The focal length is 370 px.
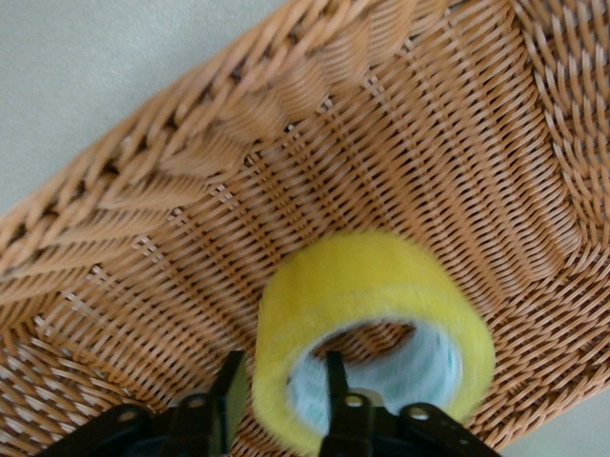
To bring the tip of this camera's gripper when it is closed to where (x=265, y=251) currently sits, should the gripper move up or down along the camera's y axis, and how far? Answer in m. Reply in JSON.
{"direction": "up", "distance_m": 0.052}

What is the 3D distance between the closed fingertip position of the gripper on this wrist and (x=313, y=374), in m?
0.034

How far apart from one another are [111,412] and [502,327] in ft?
0.727

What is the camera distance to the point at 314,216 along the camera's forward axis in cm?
18.8

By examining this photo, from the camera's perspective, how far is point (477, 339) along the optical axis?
16.7cm

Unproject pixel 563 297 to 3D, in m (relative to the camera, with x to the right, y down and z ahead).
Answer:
(0.159, 0.040, 0.227)

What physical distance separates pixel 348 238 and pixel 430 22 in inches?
4.10

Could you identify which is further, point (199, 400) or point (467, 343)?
point (467, 343)

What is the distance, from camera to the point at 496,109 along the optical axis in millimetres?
185

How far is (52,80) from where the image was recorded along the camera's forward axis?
145 mm

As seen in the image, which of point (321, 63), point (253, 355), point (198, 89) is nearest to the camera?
point (198, 89)

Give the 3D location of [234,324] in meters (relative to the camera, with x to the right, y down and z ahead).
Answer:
(-0.041, 0.051, 0.206)

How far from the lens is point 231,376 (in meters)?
0.138

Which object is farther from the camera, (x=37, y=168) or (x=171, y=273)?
(x=171, y=273)

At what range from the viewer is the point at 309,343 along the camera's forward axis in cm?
15.4

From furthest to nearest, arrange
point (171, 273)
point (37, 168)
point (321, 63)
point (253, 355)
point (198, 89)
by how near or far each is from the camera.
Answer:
point (253, 355)
point (171, 273)
point (37, 168)
point (321, 63)
point (198, 89)

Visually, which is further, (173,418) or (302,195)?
(302,195)

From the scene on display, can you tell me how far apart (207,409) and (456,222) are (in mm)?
160

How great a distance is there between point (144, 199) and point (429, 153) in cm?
13.5

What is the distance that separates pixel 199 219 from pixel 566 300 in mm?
222

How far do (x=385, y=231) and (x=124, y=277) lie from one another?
13.6 centimetres

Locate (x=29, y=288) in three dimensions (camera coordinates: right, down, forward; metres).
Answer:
(-0.109, 0.022, 0.143)

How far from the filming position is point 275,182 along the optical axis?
0.582 ft

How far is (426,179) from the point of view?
19.3 cm

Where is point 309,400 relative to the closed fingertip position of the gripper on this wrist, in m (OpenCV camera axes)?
(0.011, 0.019, 0.014)

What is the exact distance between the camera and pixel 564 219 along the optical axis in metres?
0.219

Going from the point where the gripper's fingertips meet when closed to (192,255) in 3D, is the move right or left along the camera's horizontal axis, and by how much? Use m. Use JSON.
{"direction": "left", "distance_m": 0.048}
